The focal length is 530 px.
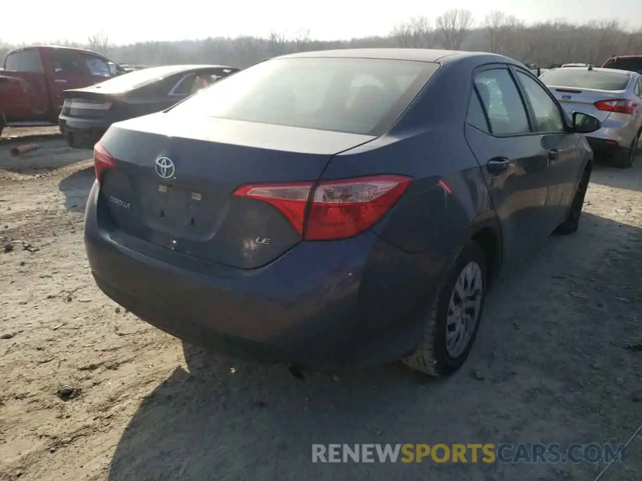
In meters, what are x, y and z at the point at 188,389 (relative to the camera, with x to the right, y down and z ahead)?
(-0.67, 0.75, 2.66)

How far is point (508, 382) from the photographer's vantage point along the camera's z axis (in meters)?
2.79

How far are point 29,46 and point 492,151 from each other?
1012 cm

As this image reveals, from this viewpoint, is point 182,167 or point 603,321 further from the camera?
point 603,321

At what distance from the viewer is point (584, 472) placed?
2.20 meters

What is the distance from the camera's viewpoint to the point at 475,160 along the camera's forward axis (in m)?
2.62

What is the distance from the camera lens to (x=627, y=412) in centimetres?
256

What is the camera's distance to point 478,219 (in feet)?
8.55

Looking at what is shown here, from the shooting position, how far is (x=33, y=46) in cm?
997

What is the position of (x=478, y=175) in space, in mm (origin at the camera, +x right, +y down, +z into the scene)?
(787, -327, 2623)

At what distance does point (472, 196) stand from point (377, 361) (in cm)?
94

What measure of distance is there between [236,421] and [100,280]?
3.09ft

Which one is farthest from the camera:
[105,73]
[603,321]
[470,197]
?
[105,73]

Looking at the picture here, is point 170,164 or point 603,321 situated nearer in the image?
point 170,164

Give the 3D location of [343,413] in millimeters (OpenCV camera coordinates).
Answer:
(110, 831, 2527)

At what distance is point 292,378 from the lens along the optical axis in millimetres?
2760

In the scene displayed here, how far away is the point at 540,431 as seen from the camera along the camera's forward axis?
7.93 ft

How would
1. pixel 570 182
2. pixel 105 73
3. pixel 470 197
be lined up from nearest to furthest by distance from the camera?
pixel 470 197
pixel 570 182
pixel 105 73

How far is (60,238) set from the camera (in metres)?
4.67

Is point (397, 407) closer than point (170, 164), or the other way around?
point (170, 164)

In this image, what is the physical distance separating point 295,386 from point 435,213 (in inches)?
45.4

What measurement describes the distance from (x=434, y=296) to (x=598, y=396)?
43.5 inches

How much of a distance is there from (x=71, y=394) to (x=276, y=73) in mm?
2043
